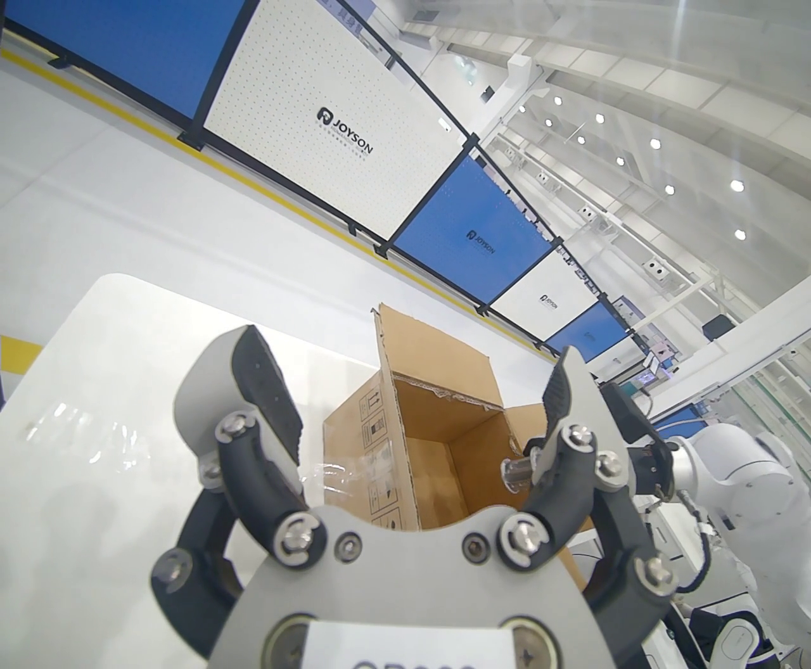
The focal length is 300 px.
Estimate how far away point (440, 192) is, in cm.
243.0
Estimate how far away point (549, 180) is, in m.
6.42
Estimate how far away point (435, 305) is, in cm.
277.4
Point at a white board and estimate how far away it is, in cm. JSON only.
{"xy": [305, 98], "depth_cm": 178.5}
